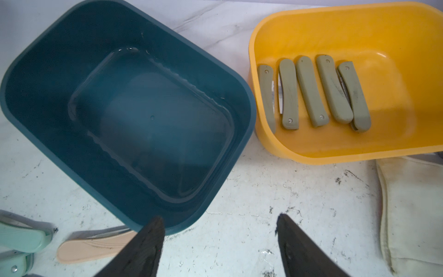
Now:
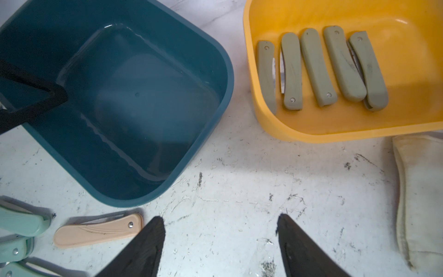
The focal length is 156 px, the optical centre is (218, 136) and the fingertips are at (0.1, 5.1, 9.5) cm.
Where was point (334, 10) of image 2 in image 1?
[325, 41]
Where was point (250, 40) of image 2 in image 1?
[255, 64]
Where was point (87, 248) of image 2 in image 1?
[91, 263]
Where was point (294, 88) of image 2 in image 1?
[291, 109]
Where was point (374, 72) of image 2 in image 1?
[359, 98]
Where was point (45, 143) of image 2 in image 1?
[52, 155]
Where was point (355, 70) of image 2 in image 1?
[344, 95]
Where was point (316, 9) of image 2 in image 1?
[310, 40]
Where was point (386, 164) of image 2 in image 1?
[370, 180]
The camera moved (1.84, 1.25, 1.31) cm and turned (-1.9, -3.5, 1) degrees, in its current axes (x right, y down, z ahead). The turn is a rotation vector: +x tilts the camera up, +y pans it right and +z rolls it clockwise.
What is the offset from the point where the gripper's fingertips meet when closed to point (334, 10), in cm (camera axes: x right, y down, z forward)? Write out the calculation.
Same point in image 1: (325, 41)
Lens distortion: small
With the camera's turn undone = (325, 41) rotated by (1.9, 3.5, -1) degrees = (340, 27)
Disparity in y = 27 - 10 = 17 px
Pixels from centre = 27 - 136 = -109 px
Depth = (focal length * move down - pixels from centre * move ahead) / disparity = (156 * 1.25 - (-109) * 1.31) / 17 = (195 - (-142.79)) / 17 = 337.79 / 17 = 19.9 cm
Right of the camera: about 14.9 cm
Down from the camera: about -15.0 cm
Offset = (right, down, depth) - fingertips = (14.9, -15.0, 19.9) - (0.1, 5.1, 9.5) = (14.8, -20.1, 10.4) cm
Would the fingertips close on that exact spot? no
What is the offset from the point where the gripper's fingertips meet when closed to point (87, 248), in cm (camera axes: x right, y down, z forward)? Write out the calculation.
Same point in image 1: (91, 263)
Lens distortion: small
With the camera's turn undone = (91, 263) rotated by (1.9, 3.5, -1) degrees = (111, 251)
Disparity in x = 111 - 87 = 24 px
Pixels from centre = 111 - 218 = -107 px
Depth = (focal length * move right - pixels from centre * move ahead) / disparity = (156 * 1.84 - (-107) * 1.31) / 24 = (287.04 - (-140.17)) / 24 = 427.21 / 24 = 17.8 cm
Right of the camera: about -15.0 cm
Down from the camera: about 12.0 cm
Offset = (right, down, depth) - fingertips = (-15.0, 12.0, 17.8) - (0.1, 5.1, 9.5) = (-15.1, 6.9, 8.3) cm
Would the fingertips close on that exact spot? no
